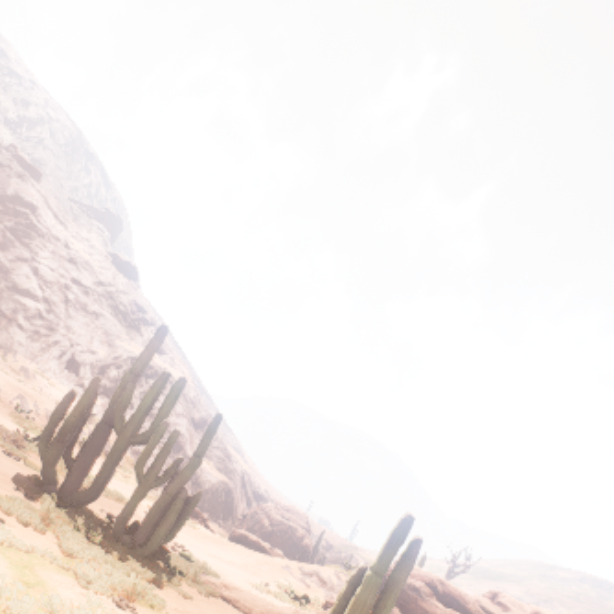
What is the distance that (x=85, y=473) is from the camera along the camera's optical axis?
15435 millimetres

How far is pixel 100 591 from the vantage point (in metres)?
8.25

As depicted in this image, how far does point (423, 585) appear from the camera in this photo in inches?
842

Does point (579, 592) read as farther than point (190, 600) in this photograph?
Yes

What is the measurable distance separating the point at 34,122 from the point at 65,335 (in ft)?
144

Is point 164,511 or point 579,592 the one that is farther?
point 579,592

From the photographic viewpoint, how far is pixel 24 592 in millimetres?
6477

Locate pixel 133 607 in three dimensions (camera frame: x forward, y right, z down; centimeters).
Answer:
(849, -268, 461)

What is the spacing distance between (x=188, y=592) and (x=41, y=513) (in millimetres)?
3812

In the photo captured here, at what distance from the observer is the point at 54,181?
71.8 metres

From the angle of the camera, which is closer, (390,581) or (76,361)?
(390,581)

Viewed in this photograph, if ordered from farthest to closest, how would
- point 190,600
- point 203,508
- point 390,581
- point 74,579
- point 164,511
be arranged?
point 203,508, point 164,511, point 190,600, point 390,581, point 74,579

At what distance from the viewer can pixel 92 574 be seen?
28.8 feet

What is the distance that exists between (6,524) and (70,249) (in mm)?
50656

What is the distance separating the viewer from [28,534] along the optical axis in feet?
30.7

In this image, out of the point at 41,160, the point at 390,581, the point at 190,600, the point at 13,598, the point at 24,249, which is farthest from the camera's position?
the point at 41,160

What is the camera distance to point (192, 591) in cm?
1290

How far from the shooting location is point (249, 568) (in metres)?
22.4

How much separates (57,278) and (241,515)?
26.7 m

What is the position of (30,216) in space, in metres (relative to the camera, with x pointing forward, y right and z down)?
(52.79, -25.53, -8.18)

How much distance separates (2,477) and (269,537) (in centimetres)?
3316

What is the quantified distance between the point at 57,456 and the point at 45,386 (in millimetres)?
26058

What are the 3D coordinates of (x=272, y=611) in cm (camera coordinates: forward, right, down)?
(1458, -92, 788)
